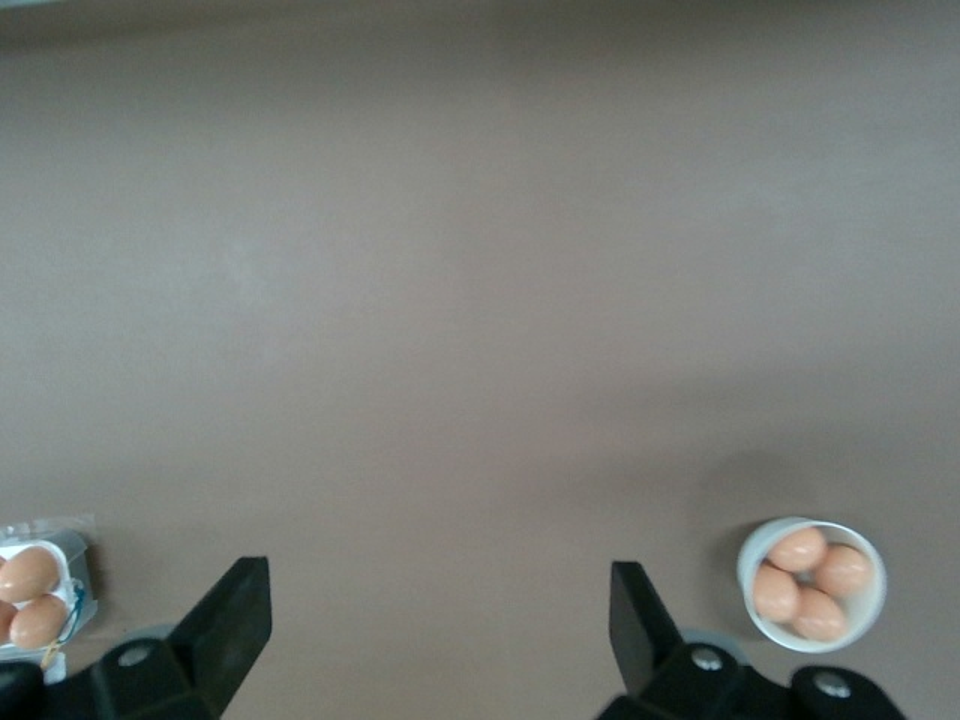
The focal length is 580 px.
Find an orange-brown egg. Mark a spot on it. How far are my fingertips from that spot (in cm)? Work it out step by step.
Where the fingertips would meet: pixel (445, 573), depth ≈ 16.4 cm
Orange-brown egg: pixel (801, 548), depth ≈ 49.9 cm
Forward = object depth - fingertip depth = 49.9 - 16.4 = 33.5 cm
Right of the fingertips ≈ 28.7 cm
Down from the fingertips ≈ 10.2 cm
Straight-line distance = √(forward² + right² + down²) = √(33.5² + 28.7² + 10.2²) = 45.3 cm
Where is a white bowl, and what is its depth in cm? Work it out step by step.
Pixel: (861, 608)
Edges: (740, 585), (885, 585)
Apparent size = 885 - 740 = 145 px
Real size ≈ 12.7 cm
Depth = focal length · real size / apparent size = 580 · 12.7 / 145 = 50.8 cm
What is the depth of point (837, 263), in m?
0.518
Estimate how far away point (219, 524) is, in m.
0.545
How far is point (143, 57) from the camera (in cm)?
50.3
